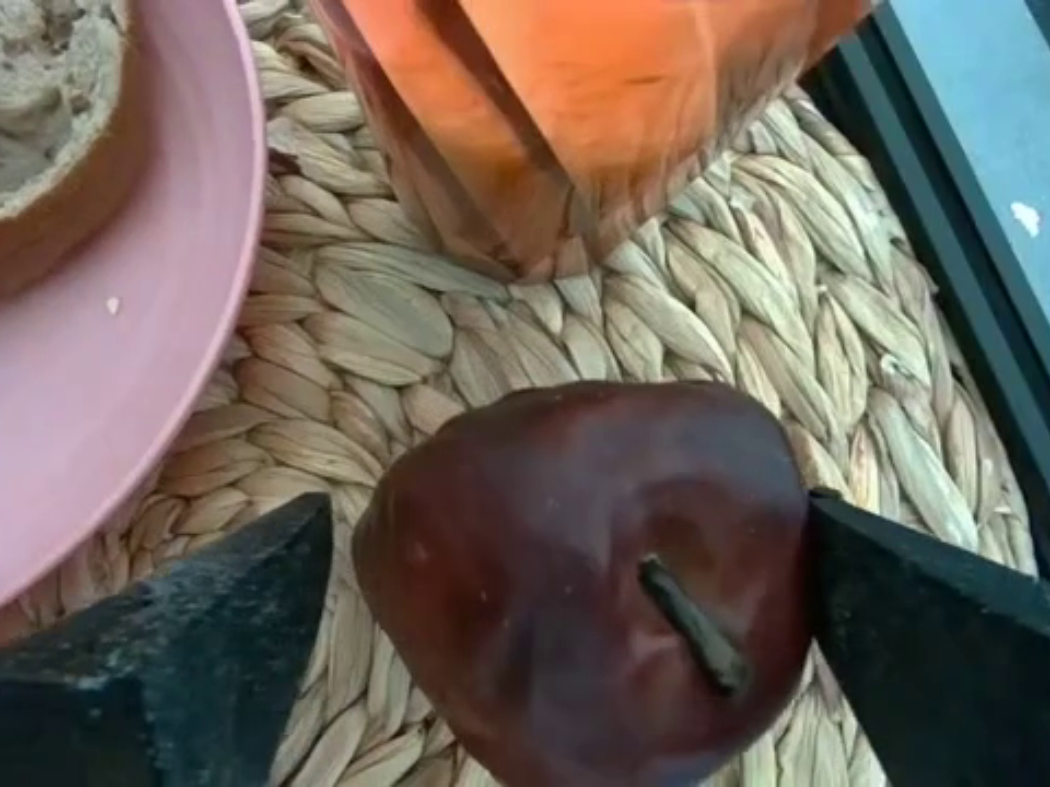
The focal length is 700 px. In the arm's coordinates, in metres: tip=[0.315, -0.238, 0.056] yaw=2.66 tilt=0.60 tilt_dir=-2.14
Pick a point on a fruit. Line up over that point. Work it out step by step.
Fruit: at (580, 545)
Where the gripper would land: (555, 517)
Gap right in the image: about -0.001 m
Gap up in the image: about -0.005 m
Image right, in the arm's axes = (cos(yaw), sin(yaw)) = (cos(2.66), sin(2.66)) = (-0.886, 0.463)
Image up, in the arm's axes = (-sin(yaw), cos(yaw)) = (-0.463, -0.886)
Move = gap right * image right + gap up * image up = -0.001 * (-0.886, 0.463) + (-0.005) * (-0.463, -0.886) = (0.003, 0.004) m
Goal = tip + move = (0.315, -0.238) + (0.003, 0.004) = (0.318, -0.234) m
Length of the move = sqrt(0.003^2 + 0.004^2) = 0.005 m
Lined up to begin with (within 0.02 m)? 0.005 < 0.02, so yes
